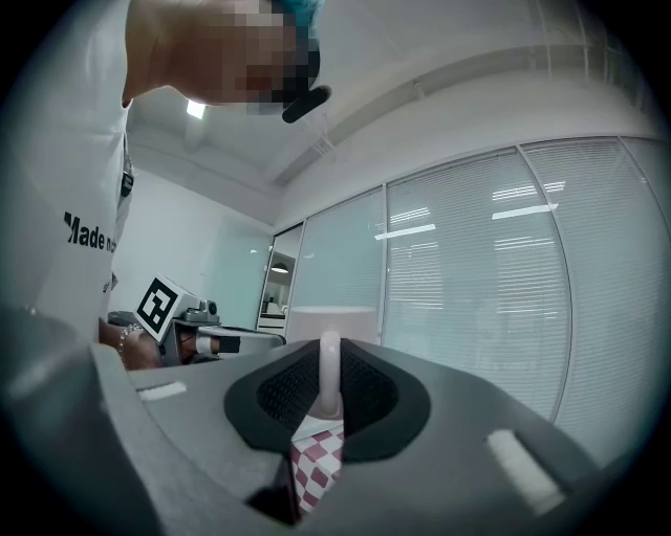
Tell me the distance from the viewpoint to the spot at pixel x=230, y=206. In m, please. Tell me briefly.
2.49 m or so.

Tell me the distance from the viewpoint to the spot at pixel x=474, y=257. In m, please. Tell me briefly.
0.79 m or so.

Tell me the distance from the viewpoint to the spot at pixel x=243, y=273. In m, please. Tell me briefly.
2.55 m or so.

